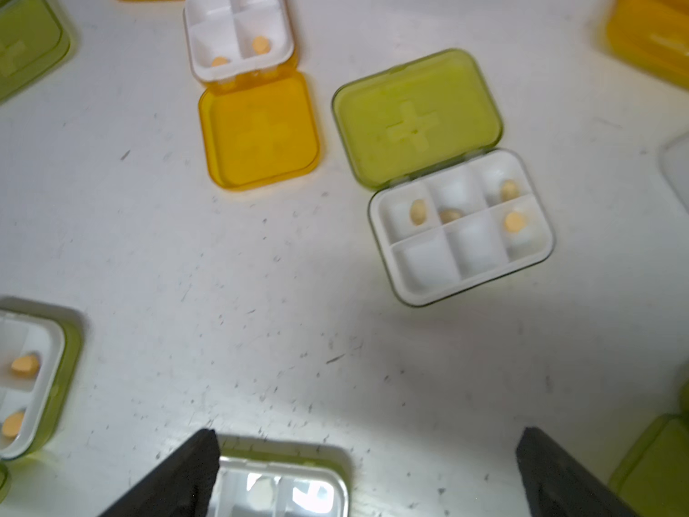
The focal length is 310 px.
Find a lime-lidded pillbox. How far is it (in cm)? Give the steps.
Pixel: (440, 174)
Endpoints: (401, 65), (481, 282)
Size in the image = √((481 - 401)² + (282 - 65)²) = 231 px
Real size ≈ 14.8 cm
Depth = focal length × real size / size in the image = 310 × 14.8 / 231 = 19.9 cm
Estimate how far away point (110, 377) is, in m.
0.179
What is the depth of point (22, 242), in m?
0.195
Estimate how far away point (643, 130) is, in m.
0.200
